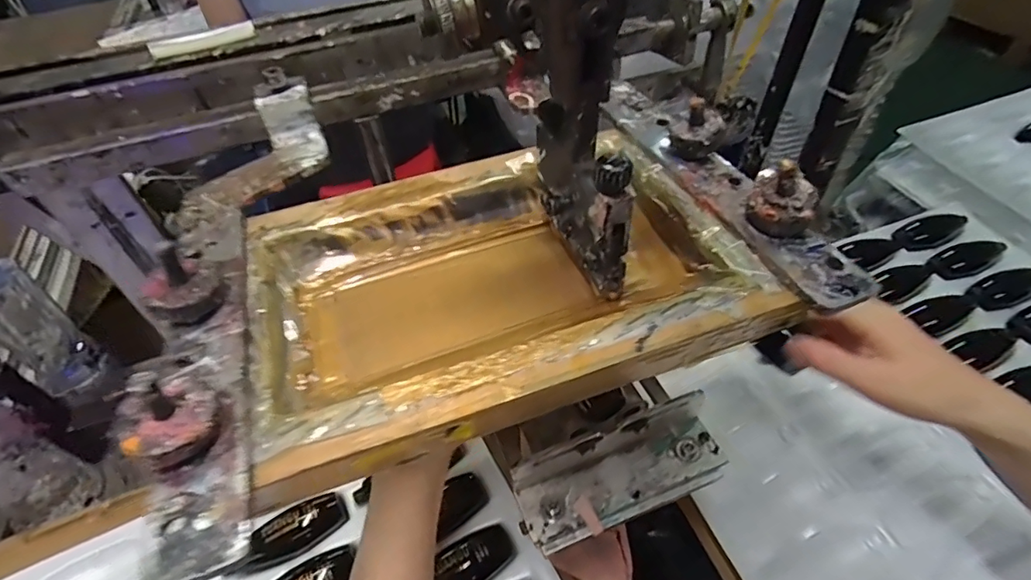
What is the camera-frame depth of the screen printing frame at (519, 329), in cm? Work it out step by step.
Opposite edges: (252, 494), (804, 304)
True size across the view ≈ 29.4 cm
Size in pixels = √((804 - 252)² + (494 - 304)²) = 584 px
Focal length ≈ 510 px
Distance = focal length × true size / size in pixels = 510 × 29.4 / 584 = 25.7 cm
